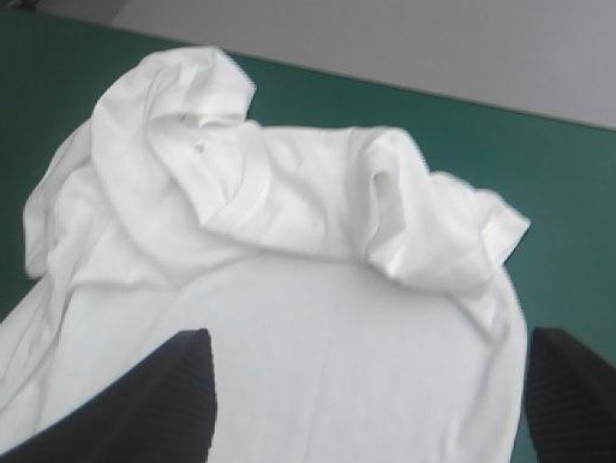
(1) Determine whether the spot at x=440, y=225 is within 6 inches of the end-effector fingertips.
Solution: no
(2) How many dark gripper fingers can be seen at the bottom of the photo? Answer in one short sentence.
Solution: There are two dark gripper fingers.
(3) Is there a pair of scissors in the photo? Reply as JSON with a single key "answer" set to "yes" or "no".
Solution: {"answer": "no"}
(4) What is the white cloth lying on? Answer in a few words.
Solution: A dark green surface
